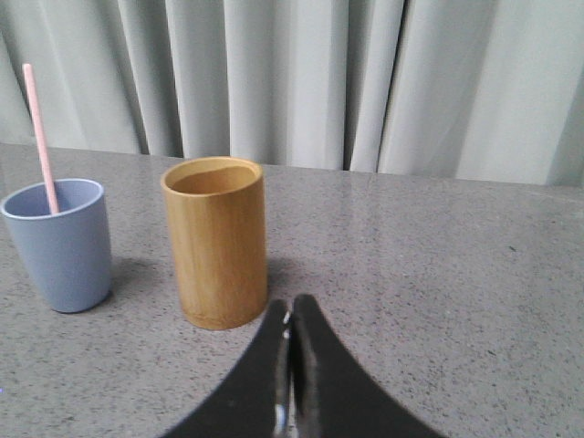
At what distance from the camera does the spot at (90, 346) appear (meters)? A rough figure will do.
0.37

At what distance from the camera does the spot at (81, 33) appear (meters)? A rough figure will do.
0.69

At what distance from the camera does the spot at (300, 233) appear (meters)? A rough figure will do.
0.53

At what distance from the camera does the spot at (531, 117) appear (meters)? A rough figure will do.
0.62

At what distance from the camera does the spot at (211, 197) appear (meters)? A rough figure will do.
0.32

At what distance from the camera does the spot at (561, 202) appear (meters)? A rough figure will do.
0.59

